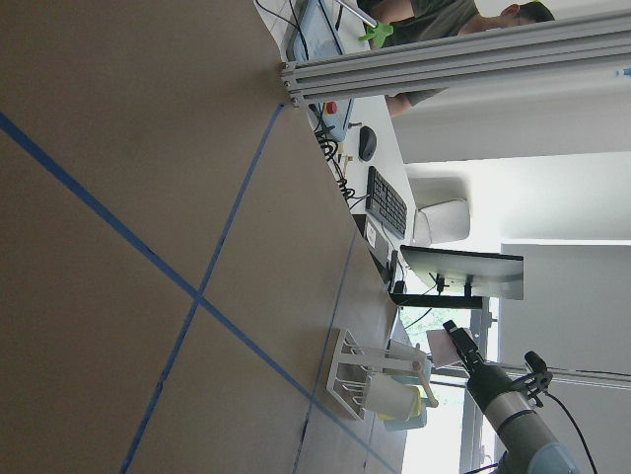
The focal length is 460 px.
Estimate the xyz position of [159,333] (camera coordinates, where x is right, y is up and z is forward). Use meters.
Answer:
(-0.168, -0.100, 0.492)

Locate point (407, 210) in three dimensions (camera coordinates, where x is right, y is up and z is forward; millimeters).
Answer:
(384, 120, 1920)

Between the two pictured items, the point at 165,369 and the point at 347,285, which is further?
the point at 347,285

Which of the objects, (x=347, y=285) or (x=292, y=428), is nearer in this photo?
(x=292, y=428)

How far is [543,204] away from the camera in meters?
2.631

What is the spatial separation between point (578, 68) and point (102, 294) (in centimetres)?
62.0

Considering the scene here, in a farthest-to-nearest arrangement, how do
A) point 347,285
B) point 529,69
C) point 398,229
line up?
point 398,229, point 347,285, point 529,69

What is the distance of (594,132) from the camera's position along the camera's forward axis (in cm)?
228.5

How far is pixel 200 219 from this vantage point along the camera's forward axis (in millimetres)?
553

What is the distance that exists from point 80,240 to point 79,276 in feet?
0.106

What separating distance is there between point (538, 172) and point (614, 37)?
2.073 m

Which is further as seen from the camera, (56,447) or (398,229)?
(398,229)

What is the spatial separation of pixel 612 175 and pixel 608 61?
2.104m

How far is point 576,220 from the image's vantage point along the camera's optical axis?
2.673 metres

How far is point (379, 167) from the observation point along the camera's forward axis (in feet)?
5.040

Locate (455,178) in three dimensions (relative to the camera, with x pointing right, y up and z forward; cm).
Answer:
(80.0, 35.0, 262.1)

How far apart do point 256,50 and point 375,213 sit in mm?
870

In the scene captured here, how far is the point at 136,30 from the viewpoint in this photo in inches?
18.05

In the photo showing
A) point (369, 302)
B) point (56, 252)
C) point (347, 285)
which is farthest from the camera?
point (369, 302)

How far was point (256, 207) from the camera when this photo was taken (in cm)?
66.5

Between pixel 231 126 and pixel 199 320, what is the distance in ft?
0.834

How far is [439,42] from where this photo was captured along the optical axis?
617mm

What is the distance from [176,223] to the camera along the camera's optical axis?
51.6 cm
